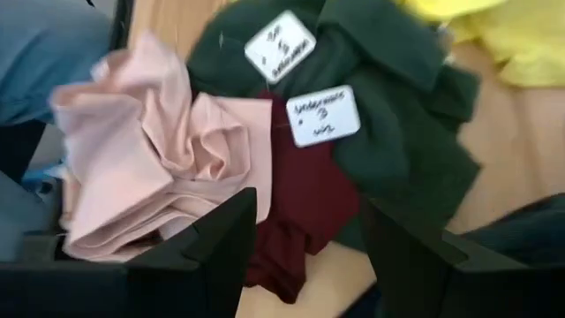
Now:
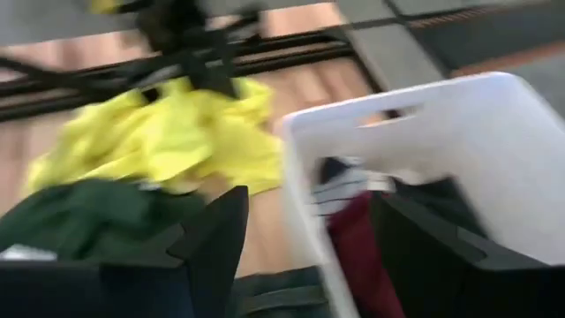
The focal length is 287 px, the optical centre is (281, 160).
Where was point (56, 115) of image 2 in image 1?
out of view
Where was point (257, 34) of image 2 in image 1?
out of view
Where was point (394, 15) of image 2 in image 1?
out of view
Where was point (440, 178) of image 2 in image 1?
out of view
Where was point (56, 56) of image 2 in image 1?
out of view
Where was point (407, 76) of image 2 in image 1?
out of view
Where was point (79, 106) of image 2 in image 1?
out of view
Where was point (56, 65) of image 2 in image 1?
out of view
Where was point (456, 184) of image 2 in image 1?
out of view
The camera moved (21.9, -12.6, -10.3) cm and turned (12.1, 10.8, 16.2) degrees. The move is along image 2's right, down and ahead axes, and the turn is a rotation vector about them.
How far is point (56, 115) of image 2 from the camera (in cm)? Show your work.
Same point in image 1: out of view, so can't triangulate
Estimated depth ~ 50.1 cm
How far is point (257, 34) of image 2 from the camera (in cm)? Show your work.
Same point in image 1: out of view, so can't triangulate
Estimated depth ~ 38.3 cm
